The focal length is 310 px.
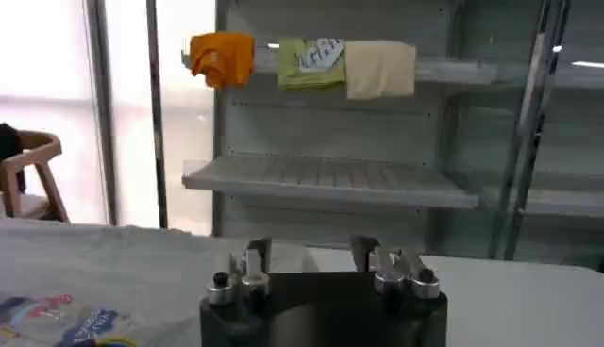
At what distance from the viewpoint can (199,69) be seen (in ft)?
2.89

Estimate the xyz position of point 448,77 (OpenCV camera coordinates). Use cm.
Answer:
(41.3, -28.7, 87.5)

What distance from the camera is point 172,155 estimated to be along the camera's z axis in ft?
5.30

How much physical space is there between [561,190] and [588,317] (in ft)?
3.06

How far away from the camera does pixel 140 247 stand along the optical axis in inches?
15.34

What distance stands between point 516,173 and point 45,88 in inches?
84.44

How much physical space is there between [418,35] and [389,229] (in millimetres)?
800

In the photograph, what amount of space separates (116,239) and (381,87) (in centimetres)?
73.6

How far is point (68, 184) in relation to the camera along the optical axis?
1.73 metres

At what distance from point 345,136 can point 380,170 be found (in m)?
0.22

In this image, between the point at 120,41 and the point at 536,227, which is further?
the point at 120,41

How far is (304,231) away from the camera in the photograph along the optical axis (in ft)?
4.44

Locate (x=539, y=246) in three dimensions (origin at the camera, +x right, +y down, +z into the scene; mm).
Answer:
(995, 290, 1288)

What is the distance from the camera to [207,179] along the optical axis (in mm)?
958

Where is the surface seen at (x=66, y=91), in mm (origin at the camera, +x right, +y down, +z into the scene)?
(-1257, -455, 1607)

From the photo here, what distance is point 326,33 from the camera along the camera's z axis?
123.6 centimetres

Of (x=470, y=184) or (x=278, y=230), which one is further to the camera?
(x=278, y=230)

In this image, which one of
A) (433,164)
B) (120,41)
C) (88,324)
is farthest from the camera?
(120,41)

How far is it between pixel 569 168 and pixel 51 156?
2.21 metres

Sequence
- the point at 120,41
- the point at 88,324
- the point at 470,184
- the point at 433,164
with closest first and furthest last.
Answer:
the point at 88,324 → the point at 470,184 → the point at 433,164 → the point at 120,41

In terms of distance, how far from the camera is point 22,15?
1536mm

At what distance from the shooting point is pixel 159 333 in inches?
9.96

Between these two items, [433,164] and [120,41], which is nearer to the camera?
[433,164]
